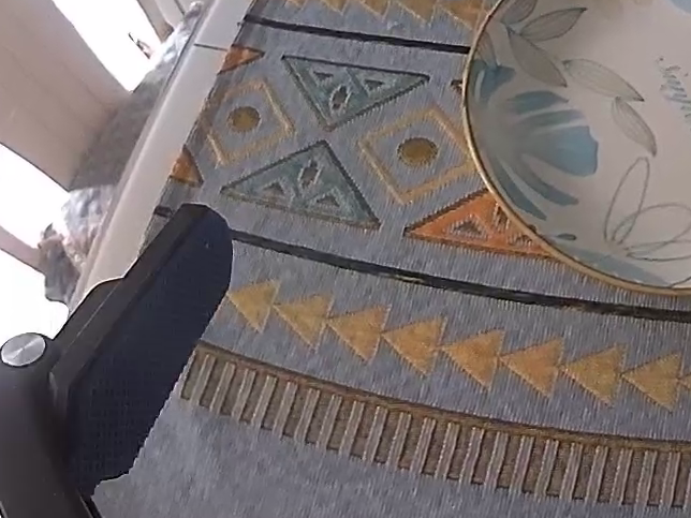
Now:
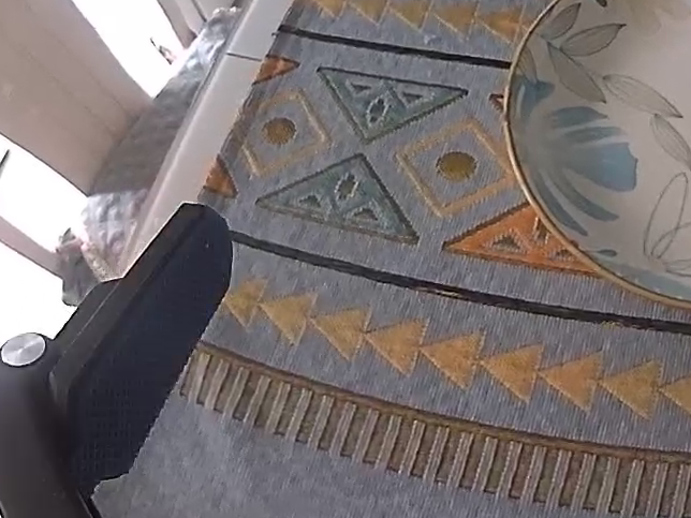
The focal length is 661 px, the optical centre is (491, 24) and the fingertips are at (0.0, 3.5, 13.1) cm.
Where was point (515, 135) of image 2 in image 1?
[474, 120]
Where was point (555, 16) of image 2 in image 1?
[514, 1]
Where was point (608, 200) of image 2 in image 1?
[568, 184]
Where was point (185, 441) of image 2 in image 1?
[158, 431]
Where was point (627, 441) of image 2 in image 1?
[589, 427]
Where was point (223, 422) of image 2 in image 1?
[190, 409]
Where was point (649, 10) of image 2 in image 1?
out of view
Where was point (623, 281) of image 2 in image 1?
[583, 266]
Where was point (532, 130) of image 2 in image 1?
[491, 115]
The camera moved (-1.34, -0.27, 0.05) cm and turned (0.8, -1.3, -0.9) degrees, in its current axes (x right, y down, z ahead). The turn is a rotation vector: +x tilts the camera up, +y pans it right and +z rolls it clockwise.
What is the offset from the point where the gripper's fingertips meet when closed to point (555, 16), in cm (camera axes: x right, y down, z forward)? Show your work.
Match in image 1: (514, 1)
Lens distortion: small
Corrected for the turn = (514, 1) rotated by (-0.8, 1.3, 0.9) degrees = (529, 11)
Shift in x = 529 - 555 = -26 px
Pixels from centre = 529 - 491 = 38 px
Depth = (focal length * move right - pixels from centre * move ahead) / shift = (661 * (-1.34) - 38 * 0.05) / (-26) = (-885.74 - 1.9) / (-26) = -887.64 / (-26) = 34.1 cm
Right of the camera = (x - centre x) * depth / focal length = (555 - 491) * 34.1 / 661 = 3.3 cm
Down from the camera = (y - centre y) * depth / focal length = (16 - 24) * 34.1 / 661 = -0.4 cm
From the fingertips = (right, down, depth) - fingertips = (3.3, -0.4, 34.1) - (0.0, 3.5, 13.1) = (3.3, -3.9, 21.0) cm
Between the fingers? no
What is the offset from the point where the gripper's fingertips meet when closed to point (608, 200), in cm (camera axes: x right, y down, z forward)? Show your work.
Match in image 1: (568, 184)
Lens distortion: too large to triangulate
Depth: about 30.2 cm
Right of the camera: about 5.6 cm
Down from the camera: about 8.3 cm
From the fingertips = (right, down, depth) - fingertips = (5.6, 8.3, 30.2) - (0.0, 3.5, 13.1) = (5.6, 4.8, 17.1) cm
Between the fingers? no
